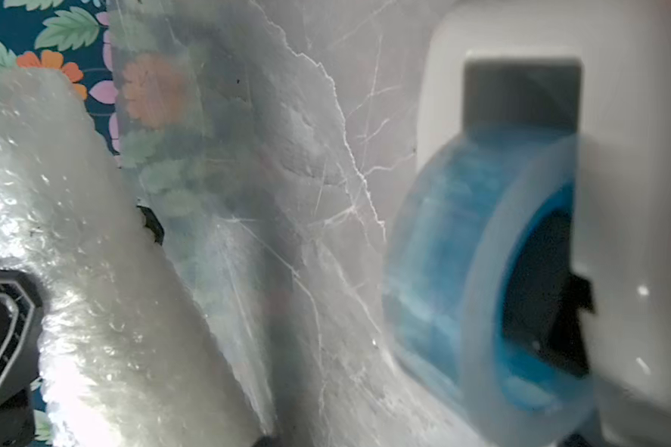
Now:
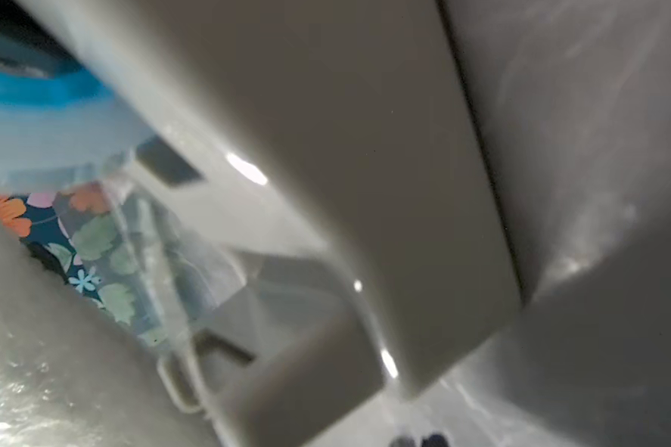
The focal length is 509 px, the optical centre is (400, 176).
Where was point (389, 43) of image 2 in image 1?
out of view
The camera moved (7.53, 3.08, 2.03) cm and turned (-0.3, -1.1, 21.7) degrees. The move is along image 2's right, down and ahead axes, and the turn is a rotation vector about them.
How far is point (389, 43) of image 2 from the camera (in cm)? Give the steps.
In image 1: out of view, so can't triangulate
Estimated depth ≈ 6.5 cm
